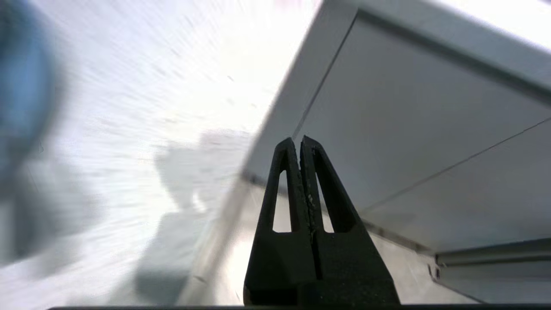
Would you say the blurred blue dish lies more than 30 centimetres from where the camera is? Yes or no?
no

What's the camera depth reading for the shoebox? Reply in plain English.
I don't see a shoebox.

